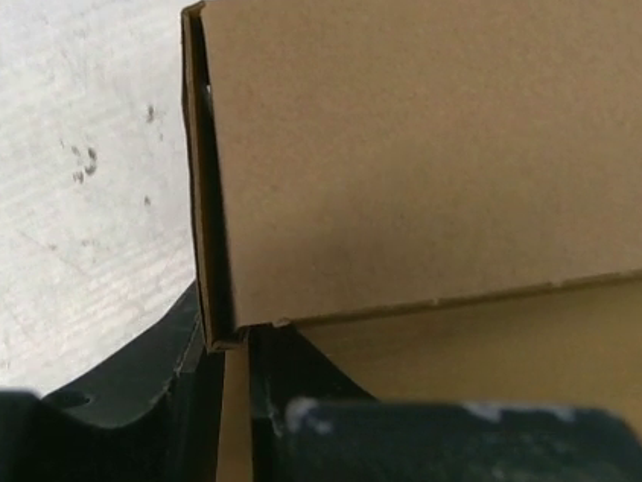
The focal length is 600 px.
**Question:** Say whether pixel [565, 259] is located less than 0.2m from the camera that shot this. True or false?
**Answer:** true

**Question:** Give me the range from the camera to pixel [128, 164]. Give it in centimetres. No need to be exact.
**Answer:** 18cm

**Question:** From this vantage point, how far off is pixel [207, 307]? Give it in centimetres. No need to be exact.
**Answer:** 11cm

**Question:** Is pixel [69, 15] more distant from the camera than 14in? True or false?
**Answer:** false

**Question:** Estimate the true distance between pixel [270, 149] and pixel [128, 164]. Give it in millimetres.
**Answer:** 96mm

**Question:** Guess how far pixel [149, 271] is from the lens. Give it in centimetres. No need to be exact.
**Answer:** 18cm

